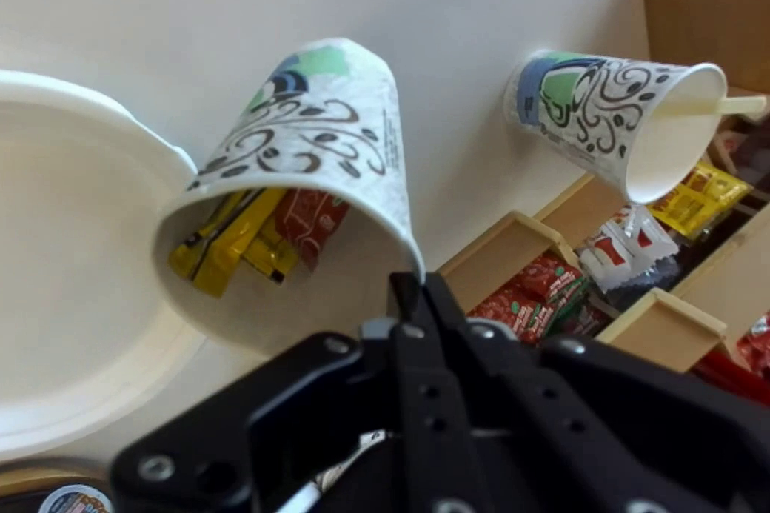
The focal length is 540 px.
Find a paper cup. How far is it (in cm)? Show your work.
Position in the image: (586, 99)
Edge pixels: (608, 182), (618, 59)
Span in the image = √((618 - 608)² + (182 - 59)²) = 123 px
Actual span ≈ 7.6 cm
Distance = focal length × actual span / span in the image = 540 × 7.6 / 123 = 33.4 cm
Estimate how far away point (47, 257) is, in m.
0.290
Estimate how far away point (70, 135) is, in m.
0.259
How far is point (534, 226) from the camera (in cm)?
45.2
